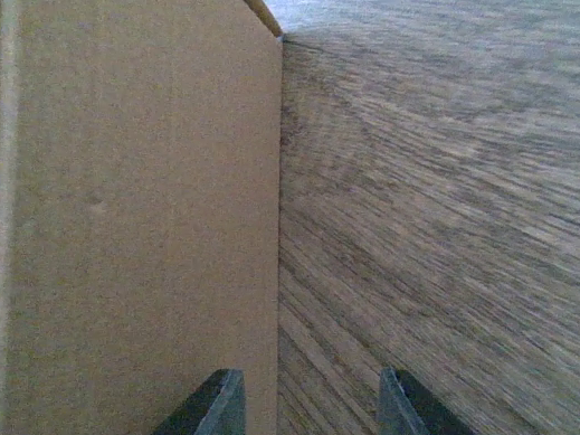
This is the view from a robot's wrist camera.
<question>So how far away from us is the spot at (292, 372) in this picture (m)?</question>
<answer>0.13</answer>
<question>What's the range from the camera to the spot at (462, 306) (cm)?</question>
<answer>8</answer>
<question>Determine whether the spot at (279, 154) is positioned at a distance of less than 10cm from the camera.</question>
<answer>no</answer>
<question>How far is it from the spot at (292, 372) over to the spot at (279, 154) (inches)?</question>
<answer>3</answer>
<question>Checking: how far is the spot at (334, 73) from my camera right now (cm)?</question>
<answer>12</answer>
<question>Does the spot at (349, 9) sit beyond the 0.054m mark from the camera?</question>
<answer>yes</answer>
